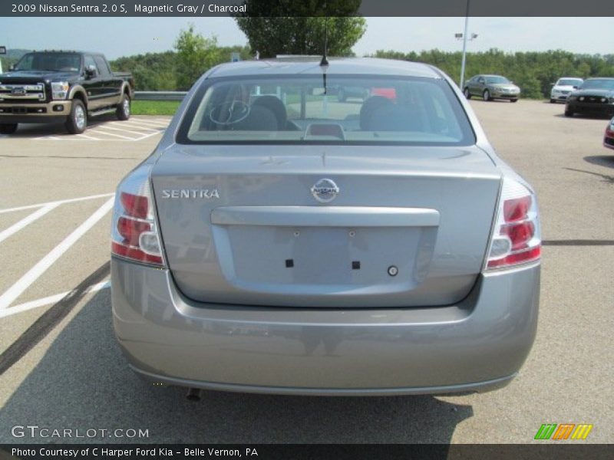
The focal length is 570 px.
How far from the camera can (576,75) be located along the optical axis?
61.4m

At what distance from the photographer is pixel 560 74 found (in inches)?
2222

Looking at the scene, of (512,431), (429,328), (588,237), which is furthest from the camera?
(588,237)

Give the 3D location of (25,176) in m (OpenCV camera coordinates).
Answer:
(-4.46, -0.85, 8.96)

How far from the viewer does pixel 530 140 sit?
15.3 metres

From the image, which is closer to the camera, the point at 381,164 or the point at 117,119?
the point at 381,164

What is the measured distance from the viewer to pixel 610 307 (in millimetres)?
4164

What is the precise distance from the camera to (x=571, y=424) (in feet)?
9.08

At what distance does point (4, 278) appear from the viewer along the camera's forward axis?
181 inches

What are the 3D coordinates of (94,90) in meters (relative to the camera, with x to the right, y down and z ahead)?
(-5.93, -3.89, 15.80)

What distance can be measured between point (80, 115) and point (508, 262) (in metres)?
14.9

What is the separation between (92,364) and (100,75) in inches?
580

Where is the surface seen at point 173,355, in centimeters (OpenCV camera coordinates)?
(-54, 50, 227)

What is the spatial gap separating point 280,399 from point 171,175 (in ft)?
4.46

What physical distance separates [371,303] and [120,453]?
1334mm

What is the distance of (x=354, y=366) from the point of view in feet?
7.23

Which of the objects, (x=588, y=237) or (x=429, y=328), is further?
(x=588, y=237)

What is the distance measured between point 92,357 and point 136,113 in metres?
19.7

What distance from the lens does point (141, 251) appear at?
2.33 metres

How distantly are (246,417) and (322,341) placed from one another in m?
0.88

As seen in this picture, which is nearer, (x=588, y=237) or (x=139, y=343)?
(x=139, y=343)

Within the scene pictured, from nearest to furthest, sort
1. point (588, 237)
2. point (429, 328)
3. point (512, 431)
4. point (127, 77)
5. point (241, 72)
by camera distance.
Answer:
point (429, 328)
point (512, 431)
point (241, 72)
point (588, 237)
point (127, 77)

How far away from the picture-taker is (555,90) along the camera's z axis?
119ft
